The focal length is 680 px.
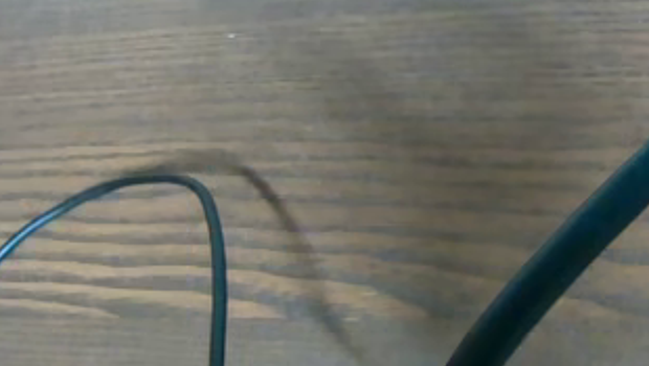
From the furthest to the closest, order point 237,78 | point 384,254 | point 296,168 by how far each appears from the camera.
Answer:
point 237,78 → point 296,168 → point 384,254

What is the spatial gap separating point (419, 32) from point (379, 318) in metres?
0.131

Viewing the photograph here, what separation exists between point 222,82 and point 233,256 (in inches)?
3.36

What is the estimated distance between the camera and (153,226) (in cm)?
31.2

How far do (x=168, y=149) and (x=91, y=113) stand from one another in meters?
0.048

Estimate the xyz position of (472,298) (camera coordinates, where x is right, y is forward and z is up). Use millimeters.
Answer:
(59, 265, -45)

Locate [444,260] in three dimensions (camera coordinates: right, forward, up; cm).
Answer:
(4.9, 27.3, -3.1)

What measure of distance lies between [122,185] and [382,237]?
0.125m

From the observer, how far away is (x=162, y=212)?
0.313 m

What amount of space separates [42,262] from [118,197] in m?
0.044

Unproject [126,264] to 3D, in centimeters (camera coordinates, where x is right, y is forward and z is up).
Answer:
(-8.6, 30.9, -3.6)

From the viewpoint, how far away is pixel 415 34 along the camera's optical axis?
310mm

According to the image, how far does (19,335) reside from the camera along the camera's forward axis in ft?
1.019

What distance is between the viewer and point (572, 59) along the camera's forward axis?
0.287 m

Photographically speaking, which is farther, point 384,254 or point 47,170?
point 47,170

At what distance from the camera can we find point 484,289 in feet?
0.869

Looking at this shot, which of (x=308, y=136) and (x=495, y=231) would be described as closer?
(x=495, y=231)

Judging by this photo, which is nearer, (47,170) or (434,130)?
(434,130)

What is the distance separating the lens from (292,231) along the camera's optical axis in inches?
11.57

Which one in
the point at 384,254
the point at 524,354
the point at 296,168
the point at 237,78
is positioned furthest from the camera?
the point at 237,78

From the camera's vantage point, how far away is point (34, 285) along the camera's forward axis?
31.7 cm

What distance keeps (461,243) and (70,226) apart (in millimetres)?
178

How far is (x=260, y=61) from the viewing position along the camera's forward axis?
0.326 metres
